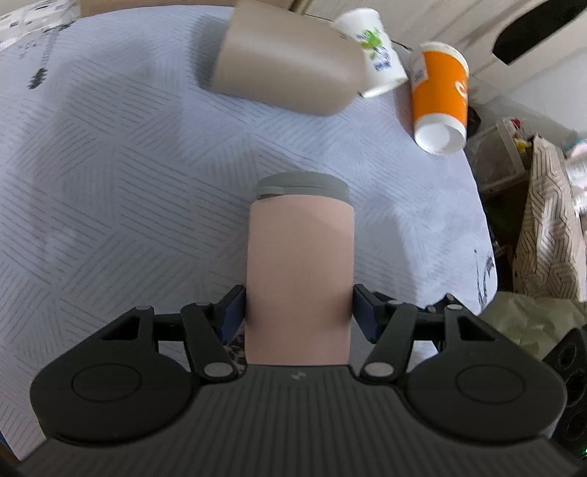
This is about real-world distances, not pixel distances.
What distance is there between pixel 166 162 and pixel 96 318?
10.8 cm

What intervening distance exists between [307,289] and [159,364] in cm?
7.6

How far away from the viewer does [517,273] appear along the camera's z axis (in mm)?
569

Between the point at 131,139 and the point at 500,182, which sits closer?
the point at 131,139

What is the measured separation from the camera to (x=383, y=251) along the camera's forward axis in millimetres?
224

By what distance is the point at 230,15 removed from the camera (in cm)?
21.1

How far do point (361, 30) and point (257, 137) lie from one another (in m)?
0.15

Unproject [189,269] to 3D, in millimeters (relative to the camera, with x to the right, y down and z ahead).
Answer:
(-65, 25, 156)

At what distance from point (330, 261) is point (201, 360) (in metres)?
0.08

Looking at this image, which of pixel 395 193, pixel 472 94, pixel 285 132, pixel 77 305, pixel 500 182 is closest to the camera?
pixel 77 305

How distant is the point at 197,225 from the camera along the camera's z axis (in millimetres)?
164

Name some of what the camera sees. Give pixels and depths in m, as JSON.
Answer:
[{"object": "white patterned tablecloth", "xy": [109, 165], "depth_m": 0.144}, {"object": "orange paper cup", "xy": [438, 95], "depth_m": 0.246}, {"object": "white floral paper cup", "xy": [374, 48], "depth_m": 0.208}, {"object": "beige cup", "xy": [286, 62], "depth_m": 0.152}, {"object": "pink cup", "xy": [299, 278], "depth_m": 0.122}]

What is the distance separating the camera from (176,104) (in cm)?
17.2

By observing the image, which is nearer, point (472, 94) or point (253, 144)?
point (253, 144)

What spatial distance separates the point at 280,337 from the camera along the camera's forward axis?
0.12m

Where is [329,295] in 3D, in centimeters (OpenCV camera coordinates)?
(1.5, 3.1, 12.4)

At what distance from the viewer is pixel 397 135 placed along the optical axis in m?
0.27

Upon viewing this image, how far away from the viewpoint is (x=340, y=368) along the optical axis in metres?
0.06
